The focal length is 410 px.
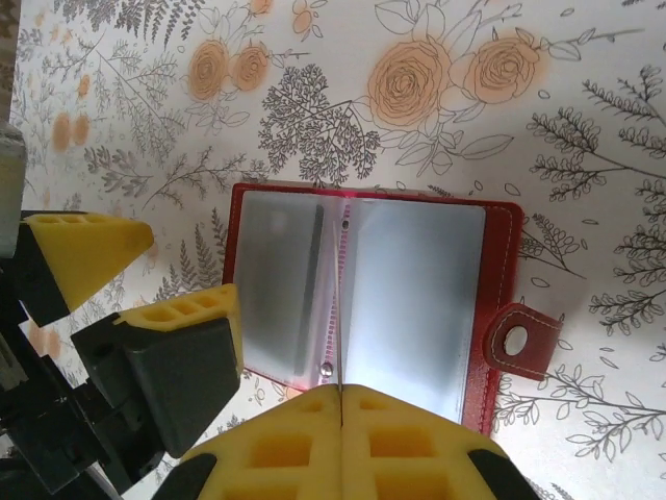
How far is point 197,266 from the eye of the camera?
0.265m

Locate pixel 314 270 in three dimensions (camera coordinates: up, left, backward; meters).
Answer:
(-0.010, 0.011, -0.205)

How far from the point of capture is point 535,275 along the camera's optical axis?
0.498ft

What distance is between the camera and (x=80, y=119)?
0.364m

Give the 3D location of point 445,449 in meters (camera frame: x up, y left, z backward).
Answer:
(-0.031, -0.017, -0.064)

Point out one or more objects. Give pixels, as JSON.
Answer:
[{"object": "card holder", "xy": [497, 302]}]

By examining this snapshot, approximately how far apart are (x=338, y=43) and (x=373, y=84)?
3.3 cm

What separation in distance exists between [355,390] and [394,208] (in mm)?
112

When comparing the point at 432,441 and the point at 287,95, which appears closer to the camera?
the point at 432,441

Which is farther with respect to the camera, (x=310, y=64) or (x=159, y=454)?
(x=310, y=64)

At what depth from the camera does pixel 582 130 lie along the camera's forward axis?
0.145 m

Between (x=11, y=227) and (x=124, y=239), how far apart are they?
104 millimetres

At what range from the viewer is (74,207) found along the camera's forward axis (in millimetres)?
367

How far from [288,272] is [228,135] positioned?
0.099 meters

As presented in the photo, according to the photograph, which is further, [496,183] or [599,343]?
[496,183]

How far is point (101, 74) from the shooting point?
34.5 cm

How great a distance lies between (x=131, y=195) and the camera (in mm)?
312

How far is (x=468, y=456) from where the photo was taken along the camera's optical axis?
61 mm
